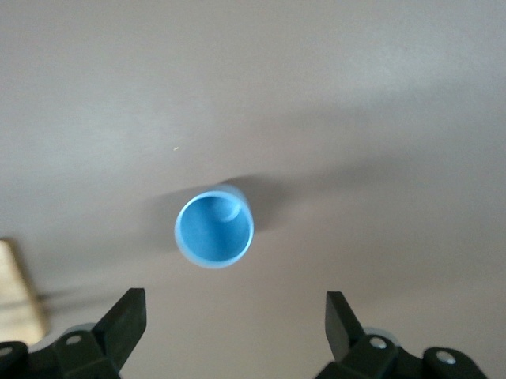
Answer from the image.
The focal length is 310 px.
From the fingertips, the distance to the cup at column 215, row 227 comes to 249 millimeters.
